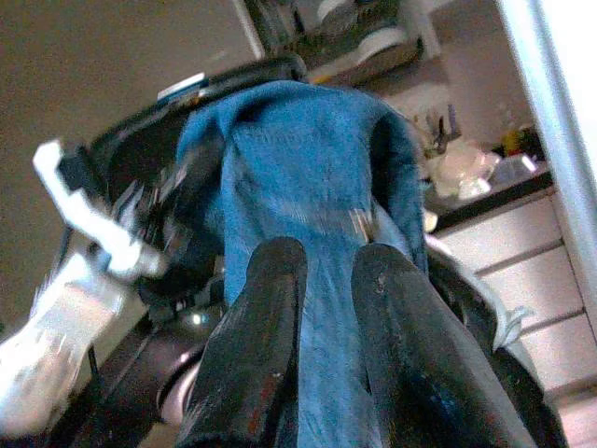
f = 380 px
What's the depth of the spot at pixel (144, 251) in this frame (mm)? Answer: 257 millimetres
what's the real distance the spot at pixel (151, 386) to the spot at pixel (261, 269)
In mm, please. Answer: 507 millimetres
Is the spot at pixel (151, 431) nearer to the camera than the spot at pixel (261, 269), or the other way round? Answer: The spot at pixel (261, 269)
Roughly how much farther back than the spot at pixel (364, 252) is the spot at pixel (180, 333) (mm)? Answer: 419 millimetres
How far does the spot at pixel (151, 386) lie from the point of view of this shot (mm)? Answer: 499 millimetres
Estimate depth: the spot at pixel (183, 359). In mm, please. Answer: 508 millimetres
